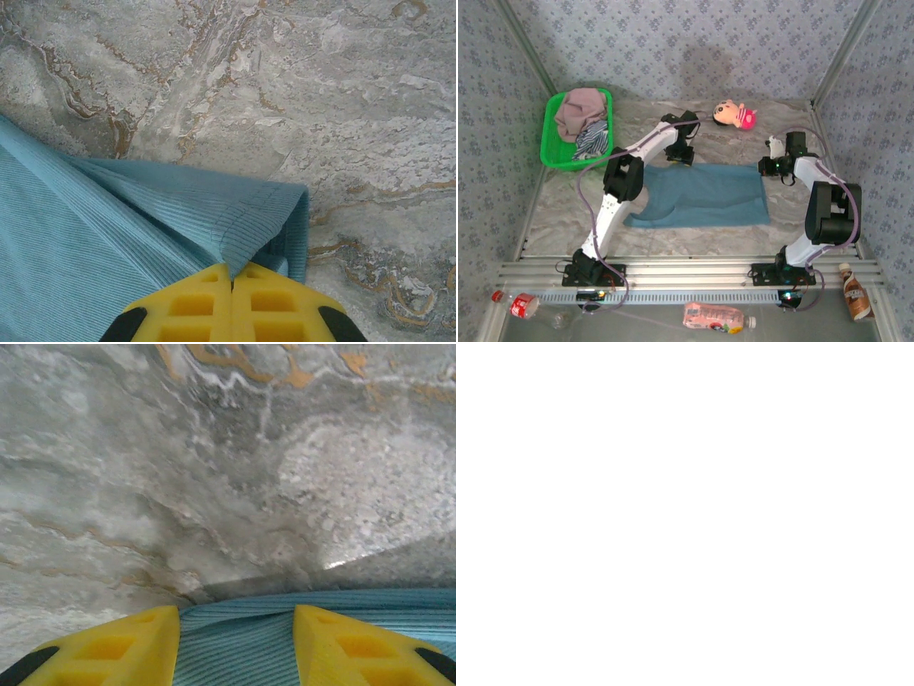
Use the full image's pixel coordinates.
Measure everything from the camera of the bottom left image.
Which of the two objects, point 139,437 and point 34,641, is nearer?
point 139,437

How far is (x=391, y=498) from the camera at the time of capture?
0.087 m

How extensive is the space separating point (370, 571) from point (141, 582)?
0.079m

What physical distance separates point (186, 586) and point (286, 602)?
0.113 feet

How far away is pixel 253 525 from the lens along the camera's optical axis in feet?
0.292

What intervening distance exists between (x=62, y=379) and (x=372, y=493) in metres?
0.094

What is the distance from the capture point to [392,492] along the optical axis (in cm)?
8.6

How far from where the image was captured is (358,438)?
80mm

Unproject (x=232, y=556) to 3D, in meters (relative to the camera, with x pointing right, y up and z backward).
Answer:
(0.000, -0.014, -0.093)

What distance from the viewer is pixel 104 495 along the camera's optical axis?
0.276 ft

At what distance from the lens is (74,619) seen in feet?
0.329

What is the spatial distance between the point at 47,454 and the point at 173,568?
1.99 inches

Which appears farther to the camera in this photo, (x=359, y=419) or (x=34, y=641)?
(x=34, y=641)

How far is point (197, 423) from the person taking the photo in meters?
0.077

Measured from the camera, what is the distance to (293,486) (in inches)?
3.33

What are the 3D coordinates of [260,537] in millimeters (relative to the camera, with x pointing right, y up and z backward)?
(9, -7, -90)

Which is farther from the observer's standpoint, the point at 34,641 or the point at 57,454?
the point at 34,641
